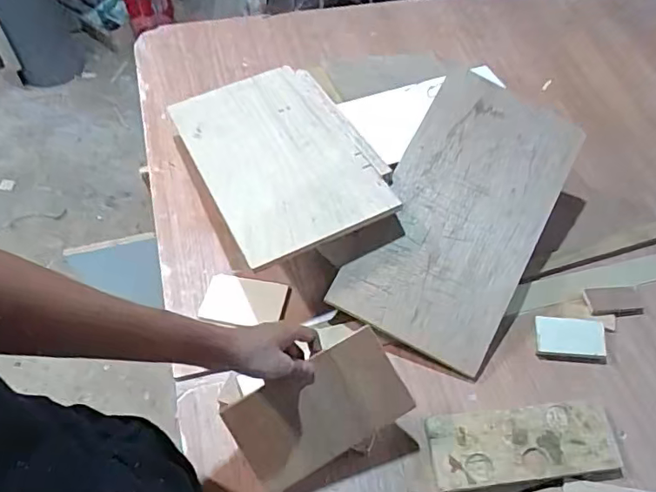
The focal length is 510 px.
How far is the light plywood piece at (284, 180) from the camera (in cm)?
76.9
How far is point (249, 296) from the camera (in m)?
0.761
